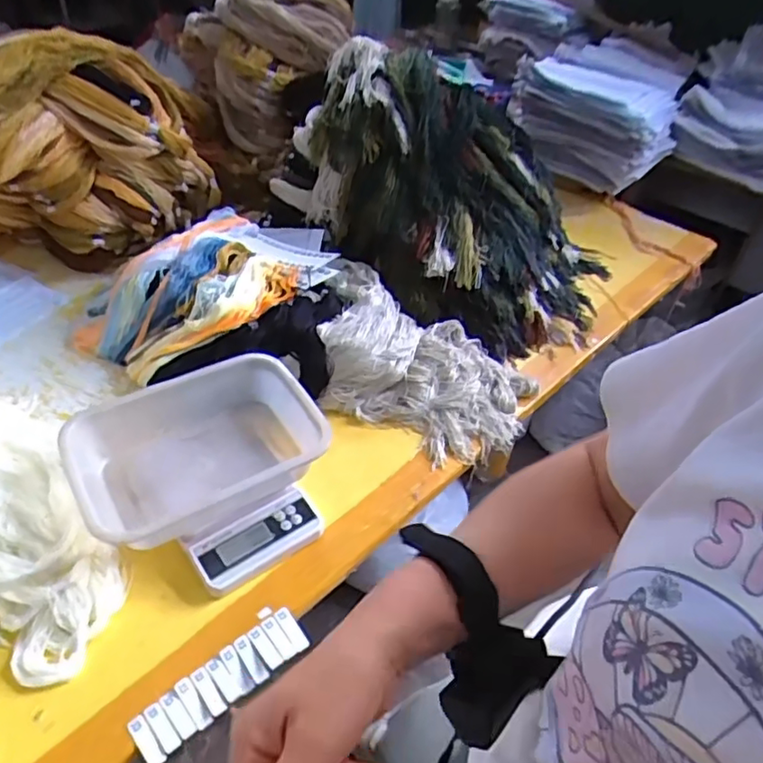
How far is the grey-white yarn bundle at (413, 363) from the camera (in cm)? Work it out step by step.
Opposite edges: (317, 328), (522, 430)
Real size ≈ 34.5 cm
Size in pixels = √((522 − 317)² + (430 − 328)²) = 229 px
Focal length ≈ 610 px
Distance from the camera = focal length × real size / size in pixels = 610 × 34.5 / 229 = 91.9 cm
